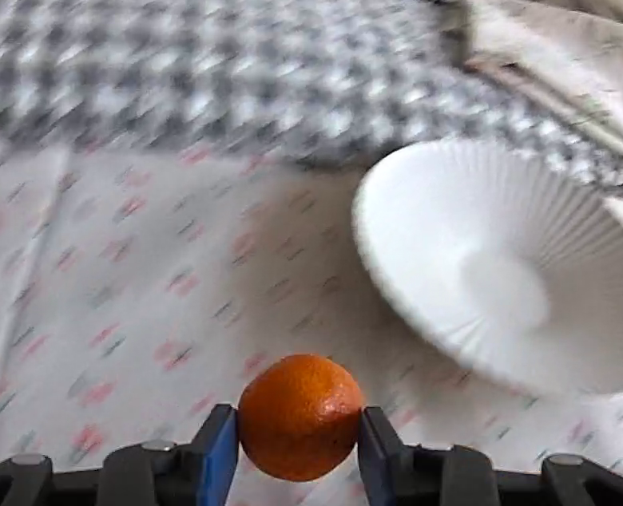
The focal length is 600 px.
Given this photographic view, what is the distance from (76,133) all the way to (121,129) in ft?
0.105

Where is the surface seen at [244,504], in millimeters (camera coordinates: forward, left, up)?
(243, 29, -110)

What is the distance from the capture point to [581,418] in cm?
31.3

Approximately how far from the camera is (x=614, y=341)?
1.080ft

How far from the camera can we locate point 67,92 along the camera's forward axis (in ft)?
1.219

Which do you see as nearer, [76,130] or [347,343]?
[347,343]

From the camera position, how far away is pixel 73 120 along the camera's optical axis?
0.374 m

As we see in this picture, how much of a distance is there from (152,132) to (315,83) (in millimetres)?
120

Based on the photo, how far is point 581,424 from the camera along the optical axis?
0.311 m

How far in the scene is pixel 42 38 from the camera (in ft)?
1.219

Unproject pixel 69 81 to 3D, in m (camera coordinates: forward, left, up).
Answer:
(0.372, 0.165, 0.119)

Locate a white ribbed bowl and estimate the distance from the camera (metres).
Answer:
(513,269), 0.387 metres

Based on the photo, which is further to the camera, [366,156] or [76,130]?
[366,156]

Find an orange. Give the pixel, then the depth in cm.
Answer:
[300, 417], 13.5 cm

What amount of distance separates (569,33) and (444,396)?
1.553 ft

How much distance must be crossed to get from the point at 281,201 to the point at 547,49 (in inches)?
13.63

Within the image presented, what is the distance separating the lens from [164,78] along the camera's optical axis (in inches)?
15.26

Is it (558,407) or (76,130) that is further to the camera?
(76,130)

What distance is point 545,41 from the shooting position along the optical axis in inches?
22.39
